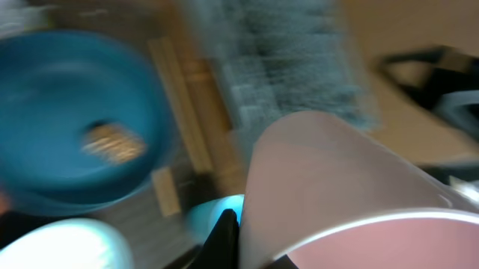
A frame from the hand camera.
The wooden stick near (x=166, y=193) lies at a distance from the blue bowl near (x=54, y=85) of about 20.0 centimeters.
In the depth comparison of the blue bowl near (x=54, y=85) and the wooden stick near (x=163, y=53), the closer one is the blue bowl.
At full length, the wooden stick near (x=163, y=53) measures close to 24.3 centimeters.
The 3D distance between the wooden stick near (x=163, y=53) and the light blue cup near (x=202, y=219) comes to 28.1 centimeters.
